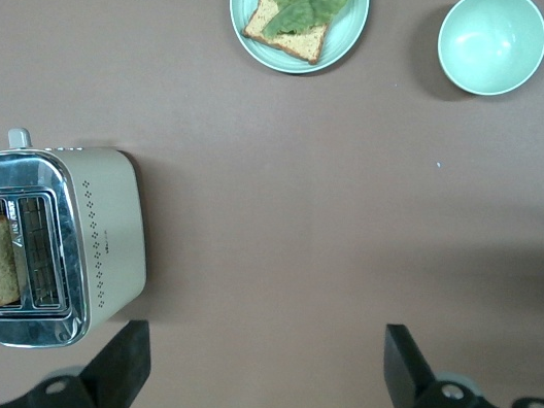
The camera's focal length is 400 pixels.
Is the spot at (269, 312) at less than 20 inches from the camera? no
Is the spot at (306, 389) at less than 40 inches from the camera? yes
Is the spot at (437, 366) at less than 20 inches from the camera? no
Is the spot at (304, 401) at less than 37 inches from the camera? yes
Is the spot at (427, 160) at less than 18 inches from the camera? no
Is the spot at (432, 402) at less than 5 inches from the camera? yes
